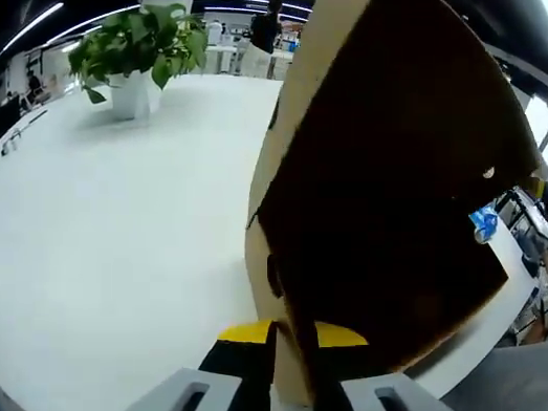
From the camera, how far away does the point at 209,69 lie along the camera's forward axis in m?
2.475

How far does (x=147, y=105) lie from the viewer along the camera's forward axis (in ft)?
1.446

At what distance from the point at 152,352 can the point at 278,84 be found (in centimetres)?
99.8

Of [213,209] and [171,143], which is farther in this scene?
[171,143]

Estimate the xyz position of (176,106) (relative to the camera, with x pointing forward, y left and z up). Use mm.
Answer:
(515, 268, 269)

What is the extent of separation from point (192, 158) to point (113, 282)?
0.756 feet

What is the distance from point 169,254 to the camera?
0.696 feet

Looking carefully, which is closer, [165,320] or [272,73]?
[165,320]

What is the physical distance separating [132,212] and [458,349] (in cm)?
45.6

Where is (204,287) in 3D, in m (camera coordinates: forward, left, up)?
(0.194, 0.068, -0.077)

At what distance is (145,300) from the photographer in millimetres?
169

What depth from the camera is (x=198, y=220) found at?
25.3 cm

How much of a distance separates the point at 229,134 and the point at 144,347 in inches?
15.37

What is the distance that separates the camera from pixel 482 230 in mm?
317

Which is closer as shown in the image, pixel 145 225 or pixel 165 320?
pixel 165 320

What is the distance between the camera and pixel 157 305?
0.169 m

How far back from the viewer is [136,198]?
0.849 feet
